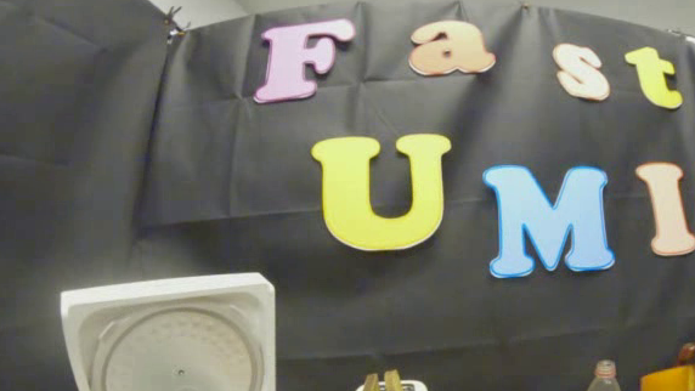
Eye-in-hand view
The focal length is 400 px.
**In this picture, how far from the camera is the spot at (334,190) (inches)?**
Relative to the camera, the spot at (334,190) sits at a depth of 36in.

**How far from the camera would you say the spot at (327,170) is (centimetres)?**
The distance between the lens and the spot at (327,170) is 94cm.

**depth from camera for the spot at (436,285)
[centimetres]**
From the lens, the spot at (436,285) is about 86cm away.

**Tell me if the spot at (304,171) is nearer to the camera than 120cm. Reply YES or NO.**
YES

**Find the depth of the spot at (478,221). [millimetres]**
The spot at (478,221) is at a depth of 872mm.

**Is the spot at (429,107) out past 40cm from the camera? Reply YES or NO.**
YES

